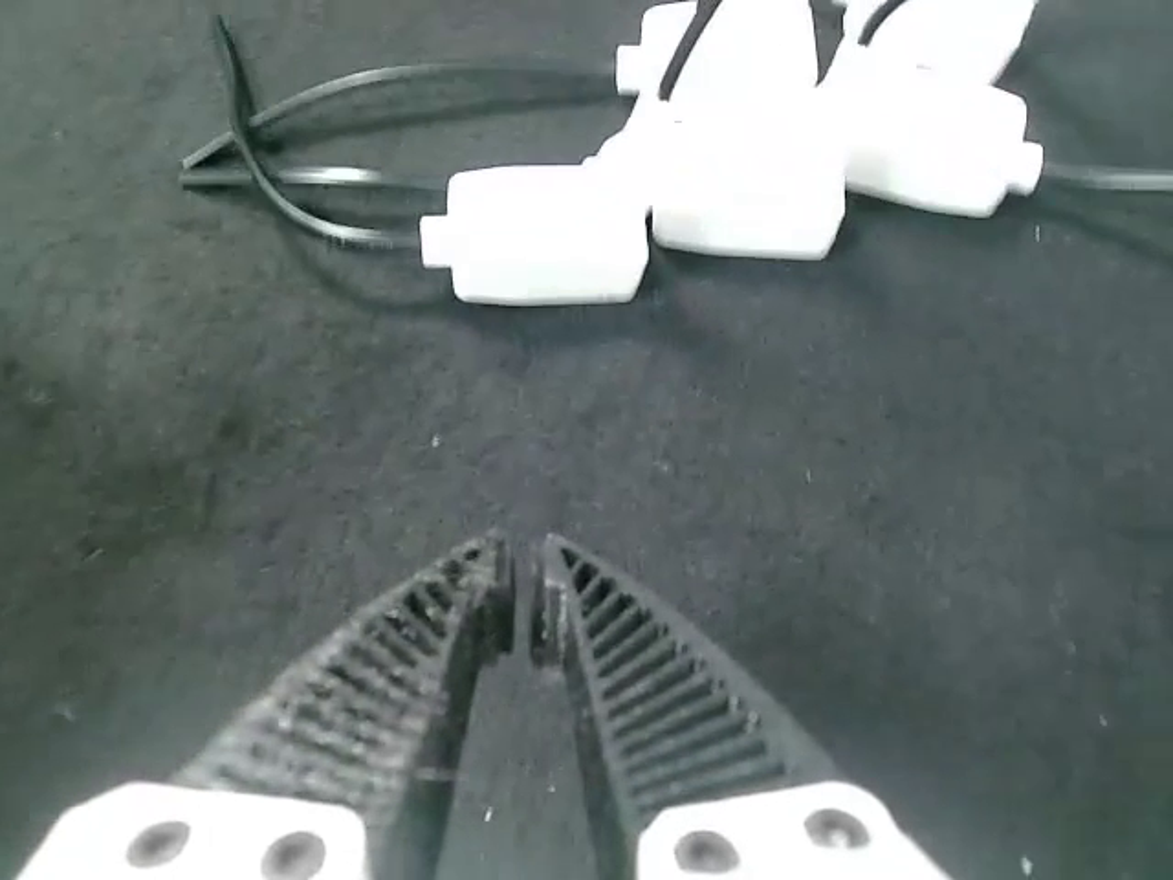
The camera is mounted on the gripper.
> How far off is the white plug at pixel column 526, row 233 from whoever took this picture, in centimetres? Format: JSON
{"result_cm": 20.4}
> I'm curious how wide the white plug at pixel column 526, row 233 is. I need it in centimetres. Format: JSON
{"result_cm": 3.4}
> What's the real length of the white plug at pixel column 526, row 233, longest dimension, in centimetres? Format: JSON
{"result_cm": 5.6}
